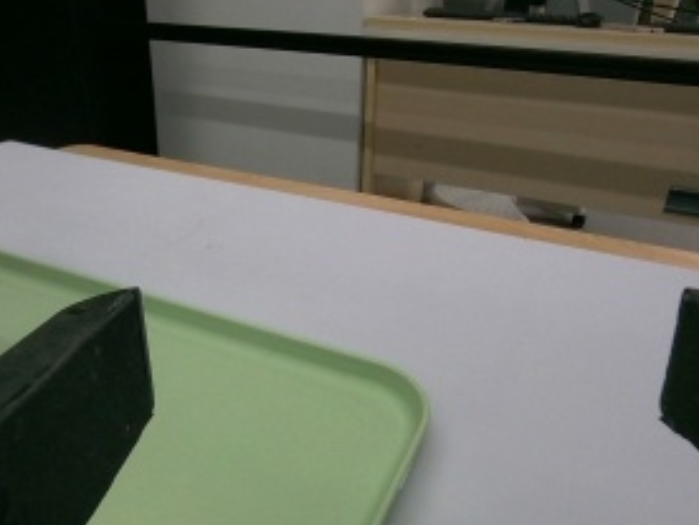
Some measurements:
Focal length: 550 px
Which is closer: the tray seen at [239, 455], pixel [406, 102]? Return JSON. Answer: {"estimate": "tray seen at [239, 455]"}
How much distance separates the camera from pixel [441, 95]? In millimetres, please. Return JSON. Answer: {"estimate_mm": 1386}
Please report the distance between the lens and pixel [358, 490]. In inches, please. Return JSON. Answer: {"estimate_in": 8.1}
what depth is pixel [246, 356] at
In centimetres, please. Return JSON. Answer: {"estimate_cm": 28.1}
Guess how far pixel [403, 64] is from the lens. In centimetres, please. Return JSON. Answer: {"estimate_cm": 139.3}
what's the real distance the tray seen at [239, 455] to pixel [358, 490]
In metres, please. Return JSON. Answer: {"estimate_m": 0.051}
